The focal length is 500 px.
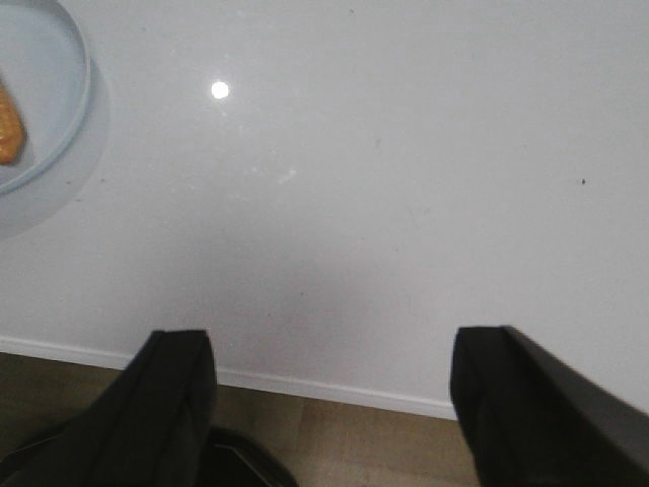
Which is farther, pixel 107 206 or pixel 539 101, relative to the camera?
pixel 539 101

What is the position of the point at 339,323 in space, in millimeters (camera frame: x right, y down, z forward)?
(12, 60, 330)

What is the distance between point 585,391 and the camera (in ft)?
0.270

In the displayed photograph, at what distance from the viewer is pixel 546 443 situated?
77mm

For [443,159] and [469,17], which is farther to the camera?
[469,17]

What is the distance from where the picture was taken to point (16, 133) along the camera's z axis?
1.119 ft

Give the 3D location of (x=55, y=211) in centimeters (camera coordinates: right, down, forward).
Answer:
(-18.3, -1.4, 34.6)

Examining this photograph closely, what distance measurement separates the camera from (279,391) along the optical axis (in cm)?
31.8

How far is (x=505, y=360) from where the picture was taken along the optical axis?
0.096 meters

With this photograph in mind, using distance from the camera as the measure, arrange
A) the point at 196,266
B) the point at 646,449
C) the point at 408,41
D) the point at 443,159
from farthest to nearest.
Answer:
the point at 408,41
the point at 443,159
the point at 196,266
the point at 646,449

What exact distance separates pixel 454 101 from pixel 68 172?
0.286 meters

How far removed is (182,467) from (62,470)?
19 millimetres

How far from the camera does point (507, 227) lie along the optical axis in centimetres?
35.2

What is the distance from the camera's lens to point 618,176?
1.200ft

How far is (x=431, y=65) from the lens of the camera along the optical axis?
388mm

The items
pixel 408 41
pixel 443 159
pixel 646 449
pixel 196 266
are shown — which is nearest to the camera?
pixel 646 449

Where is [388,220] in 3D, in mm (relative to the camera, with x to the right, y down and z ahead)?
(48, -8, 351)

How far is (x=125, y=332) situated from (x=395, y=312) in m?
0.177

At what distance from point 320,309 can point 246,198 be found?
0.310 feet

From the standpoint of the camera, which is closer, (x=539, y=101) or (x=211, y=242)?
(x=211, y=242)

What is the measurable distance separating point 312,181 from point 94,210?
15.2 cm

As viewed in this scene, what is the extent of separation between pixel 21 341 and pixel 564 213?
374mm

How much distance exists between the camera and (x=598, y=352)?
329mm
